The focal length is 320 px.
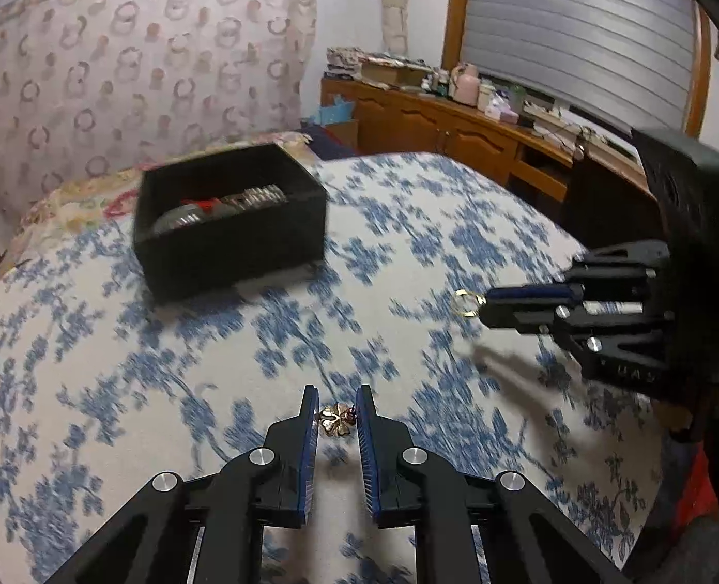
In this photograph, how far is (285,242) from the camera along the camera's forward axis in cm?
20.8

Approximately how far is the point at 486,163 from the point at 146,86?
6.247 feet

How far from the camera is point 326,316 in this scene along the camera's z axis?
0.20 metres

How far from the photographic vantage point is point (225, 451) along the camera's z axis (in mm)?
127

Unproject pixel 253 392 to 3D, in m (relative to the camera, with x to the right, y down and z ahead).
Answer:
(-0.055, 0.052, 0.153)

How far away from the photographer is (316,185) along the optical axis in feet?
0.69

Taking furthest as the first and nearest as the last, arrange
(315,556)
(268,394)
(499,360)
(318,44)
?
(318,44) → (499,360) → (268,394) → (315,556)

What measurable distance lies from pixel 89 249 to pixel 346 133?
1.83m

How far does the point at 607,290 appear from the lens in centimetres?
14.9

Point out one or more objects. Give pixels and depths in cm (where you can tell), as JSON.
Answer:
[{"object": "patterned curtain", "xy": [132, 68]}, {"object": "cluttered wooden dresser", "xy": [468, 120], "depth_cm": 125.0}, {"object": "ring", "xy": [468, 303]}, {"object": "black open box", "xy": [230, 244], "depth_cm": 18.6}]

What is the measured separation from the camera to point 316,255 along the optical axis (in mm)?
231

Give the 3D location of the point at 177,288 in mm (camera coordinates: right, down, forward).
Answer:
(-119, -4, 184)

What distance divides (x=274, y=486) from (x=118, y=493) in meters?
0.11

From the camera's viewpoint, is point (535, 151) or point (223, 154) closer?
point (223, 154)

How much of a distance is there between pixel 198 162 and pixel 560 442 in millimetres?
350

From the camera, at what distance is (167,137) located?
155.5 cm

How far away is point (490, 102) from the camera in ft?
4.06

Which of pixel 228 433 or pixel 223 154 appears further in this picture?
pixel 223 154
